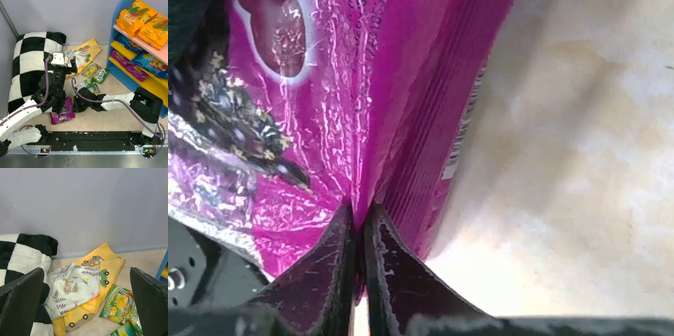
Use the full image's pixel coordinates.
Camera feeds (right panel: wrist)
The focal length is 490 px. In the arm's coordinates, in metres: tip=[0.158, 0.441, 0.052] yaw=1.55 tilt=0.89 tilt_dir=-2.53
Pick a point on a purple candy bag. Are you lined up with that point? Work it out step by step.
Purple candy bag: at (350, 42)
Where the gripper would land if it went straight down: (425, 188)
Error right in the image ≈ 0.014 m (measured parallel to the ground, though from here the point appears left of the landing spot)
Error up in the image ≈ 0.050 m
Image right, in the arm's axes = (cos(yaw), sin(yaw)) = (cos(1.55), sin(1.55)) = (0.021, 1.000)
Image up, in the arm's axes = (-sin(yaw), cos(yaw)) = (-1.000, 0.021)
Move = error right × image right + error up × image up = 0.014 × (0.021, 1.000) + 0.050 × (-1.000, 0.021) = (-0.050, 0.015) m
New position = tip + move = (0.158, 0.441) + (-0.050, 0.015) = (0.108, 0.456) m
Distance to move = √((-0.050)² + 0.015²) = 0.052 m
Lined up (within 0.02 m)? 0.052 ≥ 0.02, so no
